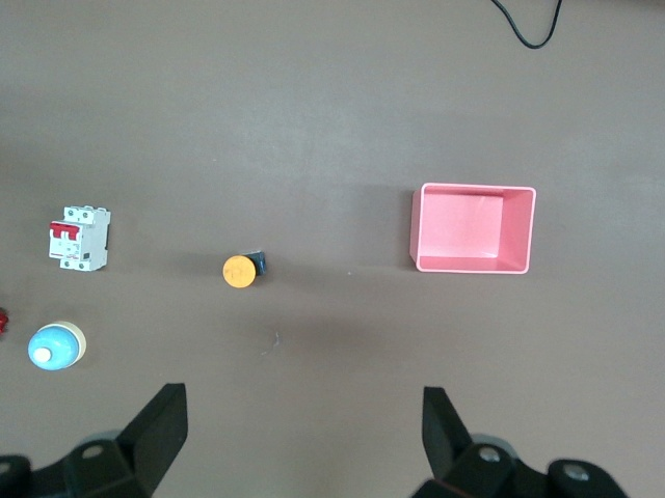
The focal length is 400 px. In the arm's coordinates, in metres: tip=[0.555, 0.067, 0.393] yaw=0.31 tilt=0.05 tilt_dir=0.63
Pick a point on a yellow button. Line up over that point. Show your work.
Yellow button: at (239, 270)
Where the gripper would land: (311, 264)
Offset right in the picture ~ -0.085 m
Offset up in the picture ~ 0.005 m
Picture right, in the arm's axes = (cos(yaw), sin(yaw)) = (cos(0.31), sin(0.31)) = (0.952, 0.305)
Picture up, in the arm's axes = (-sin(yaw), cos(yaw)) = (-0.305, 0.952)
Move = offset right * picture right + offset up * picture up = -0.085 * (0.952, 0.305) + 0.005 * (-0.305, 0.952) = (-0.082, -0.021) m
Goal = tip + move = (0.555, 0.067) + (-0.082, -0.021) = (0.473, 0.046) m
Distance to move = sqrt((-0.082)**2 + (-0.021)**2) = 0.085 m
Lined up before moving (within 0.02 m)? 0.085 >= 0.02, so no
